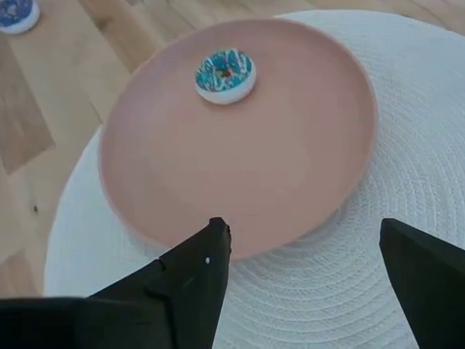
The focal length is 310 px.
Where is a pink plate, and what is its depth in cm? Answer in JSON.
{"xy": [285, 155], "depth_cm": 22.2}
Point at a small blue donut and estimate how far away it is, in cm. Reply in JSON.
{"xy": [225, 76], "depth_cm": 24.0}
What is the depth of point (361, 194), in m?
0.206
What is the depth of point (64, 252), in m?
0.221
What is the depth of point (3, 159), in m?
0.272
